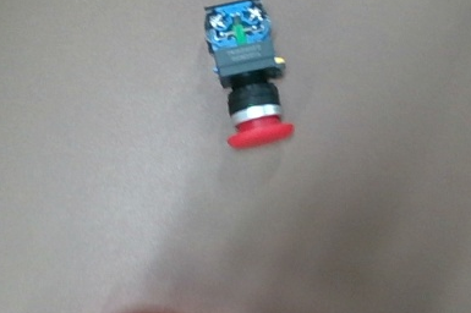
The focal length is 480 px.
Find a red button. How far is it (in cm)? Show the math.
Location: (245, 73)
Endpoints: (235, 1), (265, 143)
Size in the image = sqrt((265 - 235)**2 + (143 - 1)**2) = 145 px
Real size ~ 8.0 cm
Depth = focal length * real size / size in the image = 480 * 8.0 / 145 = 26.5 cm
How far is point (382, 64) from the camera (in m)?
0.291
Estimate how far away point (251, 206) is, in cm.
29.0
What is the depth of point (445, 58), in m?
0.292
